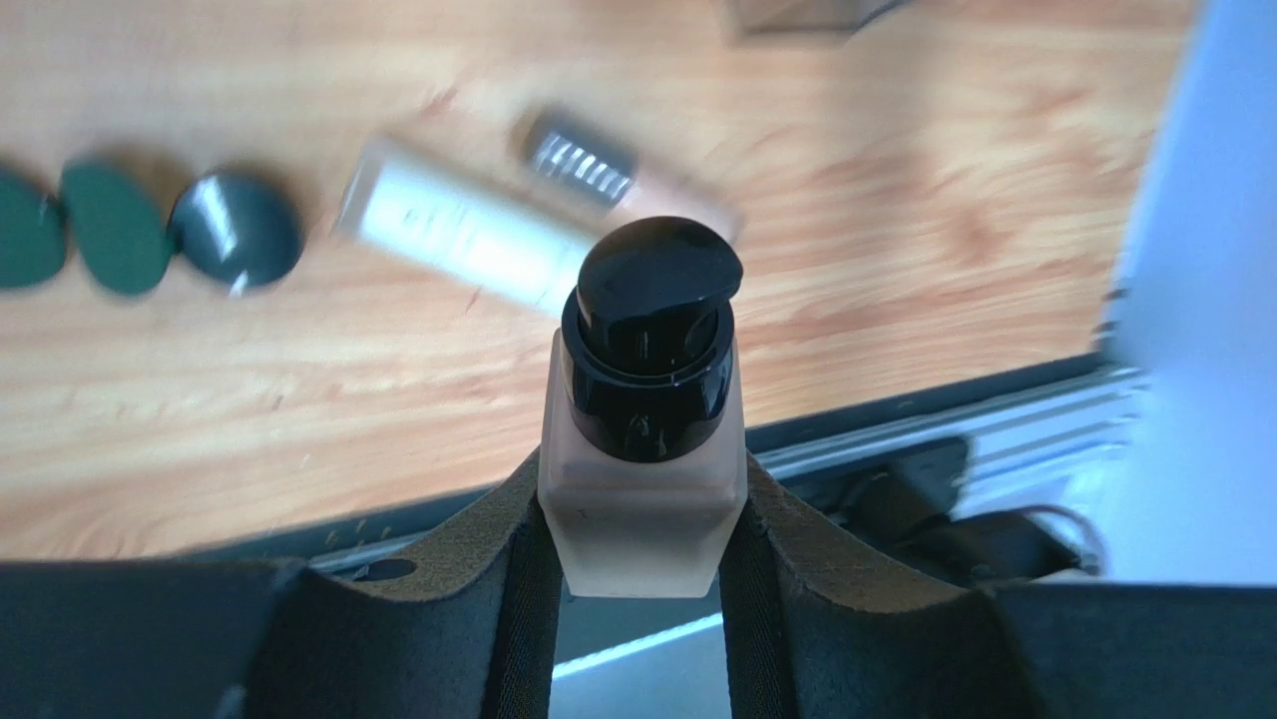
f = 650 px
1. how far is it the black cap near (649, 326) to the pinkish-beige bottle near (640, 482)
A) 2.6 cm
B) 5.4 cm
A)
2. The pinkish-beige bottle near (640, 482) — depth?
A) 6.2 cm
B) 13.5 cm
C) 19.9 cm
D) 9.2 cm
D)
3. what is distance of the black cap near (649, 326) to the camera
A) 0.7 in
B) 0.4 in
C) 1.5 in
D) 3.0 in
D)
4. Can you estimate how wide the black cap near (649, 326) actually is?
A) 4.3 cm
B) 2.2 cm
B)
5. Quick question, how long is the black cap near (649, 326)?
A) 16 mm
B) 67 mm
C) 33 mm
C)
